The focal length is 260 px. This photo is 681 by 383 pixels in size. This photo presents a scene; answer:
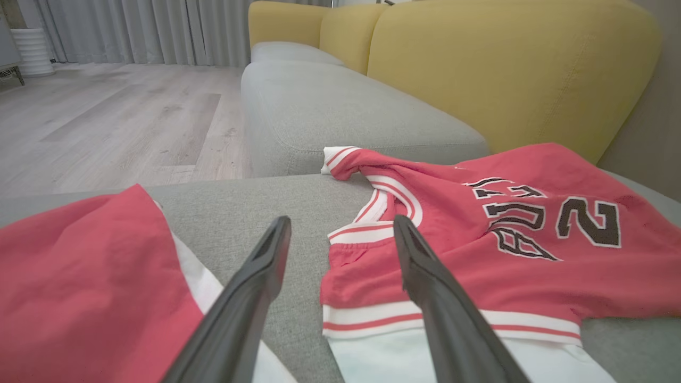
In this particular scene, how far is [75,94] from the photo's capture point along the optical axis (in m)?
1.659

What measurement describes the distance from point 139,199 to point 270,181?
6.64 inches

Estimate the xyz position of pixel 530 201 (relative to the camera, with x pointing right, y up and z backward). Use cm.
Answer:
(16.0, 0.1, -21.5)

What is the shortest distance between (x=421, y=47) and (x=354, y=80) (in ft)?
0.950

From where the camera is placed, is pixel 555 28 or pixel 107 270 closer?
pixel 107 270

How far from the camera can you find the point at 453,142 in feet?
1.998

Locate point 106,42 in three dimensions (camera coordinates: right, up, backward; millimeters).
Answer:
(-2395, 1650, -2519)

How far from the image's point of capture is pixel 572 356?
140 mm

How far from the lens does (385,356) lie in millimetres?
142

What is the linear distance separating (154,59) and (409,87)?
3.056 metres

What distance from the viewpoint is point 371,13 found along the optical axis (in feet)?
4.575

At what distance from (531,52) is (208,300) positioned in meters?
0.792

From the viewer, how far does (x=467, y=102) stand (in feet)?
2.538

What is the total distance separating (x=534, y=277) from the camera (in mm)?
183

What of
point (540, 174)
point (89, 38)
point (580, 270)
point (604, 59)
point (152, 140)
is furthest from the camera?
point (89, 38)

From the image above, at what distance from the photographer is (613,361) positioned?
5.93 inches

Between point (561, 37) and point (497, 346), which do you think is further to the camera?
point (561, 37)
